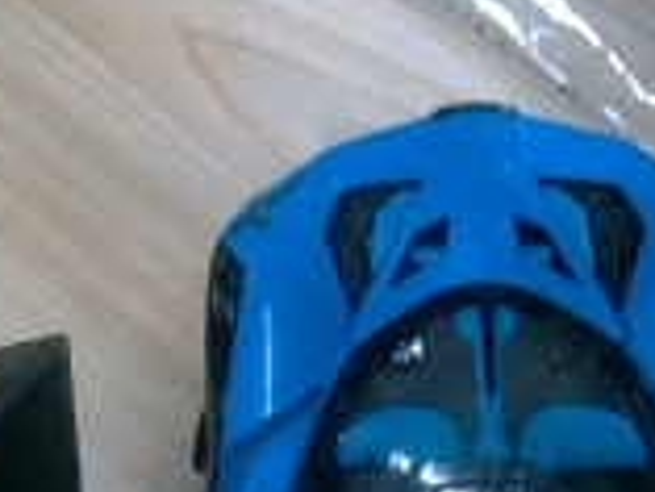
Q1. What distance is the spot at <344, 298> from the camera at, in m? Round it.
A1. Around 0.11 metres.

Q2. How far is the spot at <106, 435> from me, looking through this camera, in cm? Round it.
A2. Around 13 centimetres.

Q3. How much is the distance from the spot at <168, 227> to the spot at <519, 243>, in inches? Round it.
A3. Around 2 inches.

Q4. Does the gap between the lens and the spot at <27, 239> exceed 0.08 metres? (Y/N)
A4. Y.

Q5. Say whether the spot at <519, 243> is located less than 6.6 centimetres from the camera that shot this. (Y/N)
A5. N.

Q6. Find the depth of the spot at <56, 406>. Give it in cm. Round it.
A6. Around 9 centimetres.

